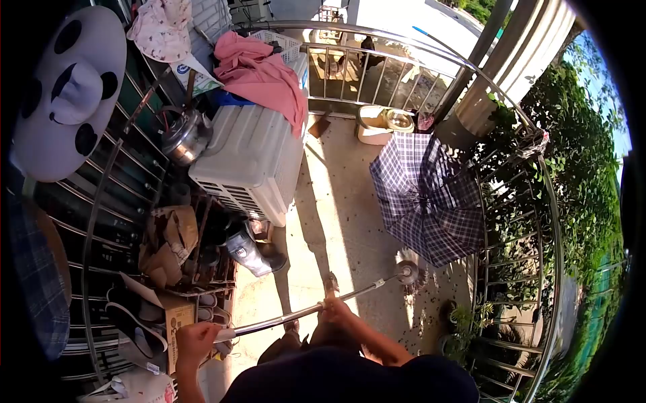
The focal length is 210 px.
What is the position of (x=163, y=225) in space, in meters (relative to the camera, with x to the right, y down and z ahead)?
(-0.601, 0.088, 0.611)

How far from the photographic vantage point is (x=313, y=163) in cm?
144.3

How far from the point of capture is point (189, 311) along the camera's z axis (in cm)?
60.3

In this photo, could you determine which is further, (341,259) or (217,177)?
(341,259)

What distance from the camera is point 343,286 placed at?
1145mm

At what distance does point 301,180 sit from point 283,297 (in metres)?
0.755

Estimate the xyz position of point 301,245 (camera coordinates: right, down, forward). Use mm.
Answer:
(-126, 266, 1238)

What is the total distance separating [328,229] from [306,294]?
424mm

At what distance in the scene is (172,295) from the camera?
1.828 feet

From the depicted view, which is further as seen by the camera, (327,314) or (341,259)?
(341,259)

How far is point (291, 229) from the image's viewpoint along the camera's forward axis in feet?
4.150

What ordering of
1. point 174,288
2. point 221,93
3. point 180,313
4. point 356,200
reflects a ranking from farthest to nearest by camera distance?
1. point 356,200
2. point 221,93
3. point 174,288
4. point 180,313

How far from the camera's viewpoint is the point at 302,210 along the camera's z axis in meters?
1.308

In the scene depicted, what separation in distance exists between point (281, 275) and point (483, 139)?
171.5 cm

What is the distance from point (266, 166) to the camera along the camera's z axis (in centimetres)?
71.7

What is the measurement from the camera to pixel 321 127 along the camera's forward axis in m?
1.543

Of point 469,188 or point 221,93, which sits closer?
point 221,93

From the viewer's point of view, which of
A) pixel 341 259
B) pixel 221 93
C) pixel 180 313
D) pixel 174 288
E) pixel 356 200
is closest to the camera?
pixel 180 313

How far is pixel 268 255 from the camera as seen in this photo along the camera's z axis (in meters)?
1.123

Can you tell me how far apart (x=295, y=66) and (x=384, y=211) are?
94.3cm

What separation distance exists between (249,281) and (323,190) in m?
0.749

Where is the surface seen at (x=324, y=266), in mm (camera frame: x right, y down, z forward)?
(14, 387, 1201)

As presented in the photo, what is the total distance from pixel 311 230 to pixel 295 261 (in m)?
0.219
